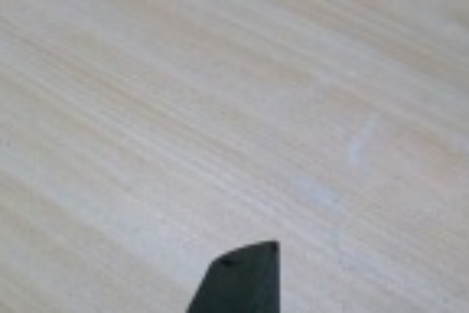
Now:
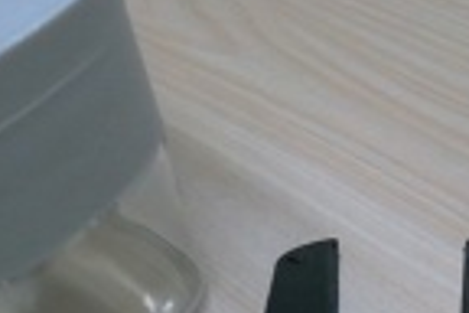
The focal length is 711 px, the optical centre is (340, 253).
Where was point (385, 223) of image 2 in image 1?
out of view
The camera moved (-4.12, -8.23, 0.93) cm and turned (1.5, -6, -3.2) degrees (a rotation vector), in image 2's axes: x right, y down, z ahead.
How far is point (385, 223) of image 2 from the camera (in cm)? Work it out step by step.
In image 1: out of view, so can't triangulate
Depth ≈ 24.5 cm
